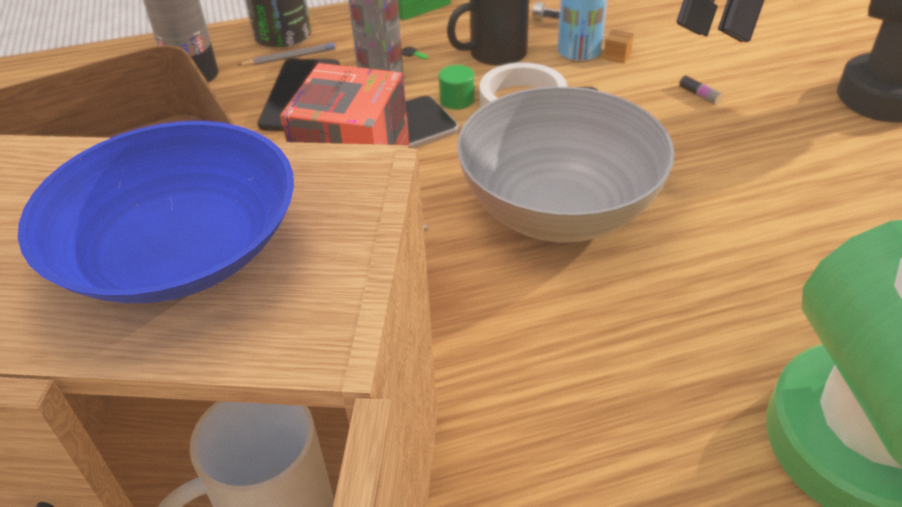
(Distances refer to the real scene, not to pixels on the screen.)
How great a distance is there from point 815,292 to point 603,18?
0.509 m

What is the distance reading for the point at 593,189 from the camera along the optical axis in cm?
76.5

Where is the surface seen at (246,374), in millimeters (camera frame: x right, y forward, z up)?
(-81, 314, -48)

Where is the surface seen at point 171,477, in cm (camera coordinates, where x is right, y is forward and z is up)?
(-19.3, 54.5, -15.5)

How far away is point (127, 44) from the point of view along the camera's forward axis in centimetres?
101.1

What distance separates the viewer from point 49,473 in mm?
342

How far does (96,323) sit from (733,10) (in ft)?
1.029

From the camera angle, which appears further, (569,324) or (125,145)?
(569,324)

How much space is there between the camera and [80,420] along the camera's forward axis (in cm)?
55.0

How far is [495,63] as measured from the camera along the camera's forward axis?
943 millimetres

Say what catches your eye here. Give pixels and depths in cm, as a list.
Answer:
- cylinder [456,86]: 85.8 cm
- block [618,46]: 92.8 cm

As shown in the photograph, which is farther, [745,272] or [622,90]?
[622,90]

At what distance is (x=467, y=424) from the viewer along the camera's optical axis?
0.582m

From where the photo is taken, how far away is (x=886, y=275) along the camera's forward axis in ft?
1.525

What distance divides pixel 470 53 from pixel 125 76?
396 mm

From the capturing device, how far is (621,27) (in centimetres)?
100.2

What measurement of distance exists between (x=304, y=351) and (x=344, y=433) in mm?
261

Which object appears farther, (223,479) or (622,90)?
(622,90)
